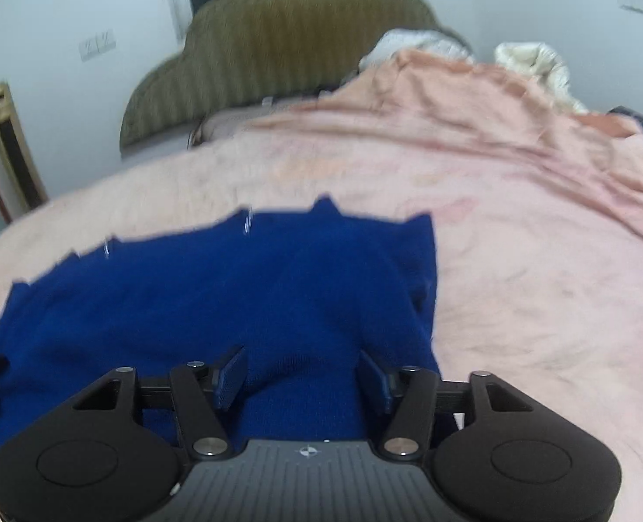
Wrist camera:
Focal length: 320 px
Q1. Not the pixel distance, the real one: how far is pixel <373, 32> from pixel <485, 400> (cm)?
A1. A straight line from pixel <373, 32> to pixel <485, 400> would be 183.1 cm long.

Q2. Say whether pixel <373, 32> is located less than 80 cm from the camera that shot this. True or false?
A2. False.

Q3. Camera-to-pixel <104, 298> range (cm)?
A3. The z-distance from the camera to pixel <104, 298> is 23.5 cm.

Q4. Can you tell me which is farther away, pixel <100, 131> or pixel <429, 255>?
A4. Of pixel <100, 131> and pixel <429, 255>, the one farther from the camera is pixel <100, 131>.

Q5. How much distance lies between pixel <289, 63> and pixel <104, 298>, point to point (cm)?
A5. The distance separating pixel <289, 63> and pixel <104, 298> is roughly 146.4 cm.

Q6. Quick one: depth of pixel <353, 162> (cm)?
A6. Pixel <353, 162> is at a depth of 41.6 cm.

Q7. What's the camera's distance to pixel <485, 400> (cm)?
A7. Relative to the camera, pixel <485, 400> sits at a depth of 7.2 cm.

